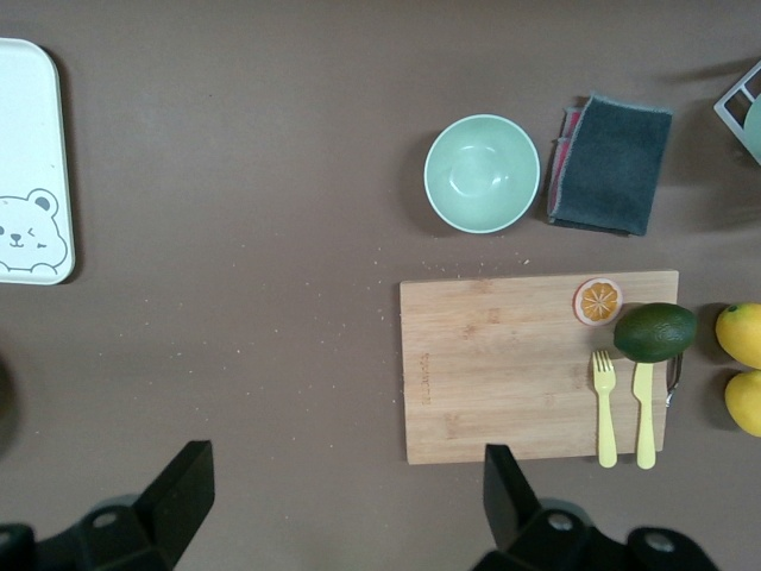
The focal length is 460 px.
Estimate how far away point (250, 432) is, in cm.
59.3
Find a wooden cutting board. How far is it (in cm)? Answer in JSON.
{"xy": [497, 350], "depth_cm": 55.3}
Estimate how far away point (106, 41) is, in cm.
49.4
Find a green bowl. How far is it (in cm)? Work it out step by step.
Position in the image: (482, 163)
Opposite edges: (482, 114), (482, 232)
Span in pixels = 232 - 114 = 118 px
Physical span ≈ 11.9 cm
Depth = focal length * physical span / span in pixels = 460 * 11.9 / 118 = 46.4 cm
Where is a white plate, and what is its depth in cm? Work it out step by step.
Position in the image: (36, 208)
Opposite edges: (37, 46), (37, 283)
Span in pixels = 283 - 46 = 237 px
Physical span ≈ 26.3 cm
Depth = focal length * physical span / span in pixels = 460 * 26.3 / 237 = 51.0 cm
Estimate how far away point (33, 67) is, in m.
0.49
